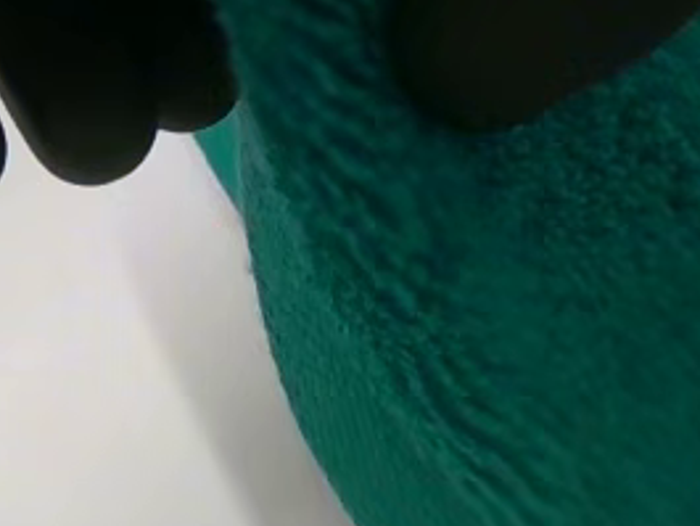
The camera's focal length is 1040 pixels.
What is the direct line distance between the spot at pixel <46, 300> and the spot at pixel <59, 400> in cm? Leave out the unit. Answer: 4.5
Find the distance between the spot at pixel <270, 474> and the camera. In cm, please. Leave out the unit. Answer: 23.4
Check whether the spot at pixel <175, 321> lies at a greater depth than the spot at pixel <22, 199>. Yes or no? Answer: No.
How far does the camera sit from the spot at pixel <106, 215> in cm? Leave out the unit. Answer: 32.9
am i right that the spot at pixel <46, 300> is further from camera than the spot at pixel <125, 405>
Yes or no? Answer: Yes.
From where this photo was taken, how far away is the spot at pixel <59, 400> in cm? Leave out the unit. Answer: 29.3
Estimate how far the spot at pixel <106, 215> lies from the spot at pixel <175, 321> in the physical scene. In cm, please. Leave out the unit. Answer: 6.6
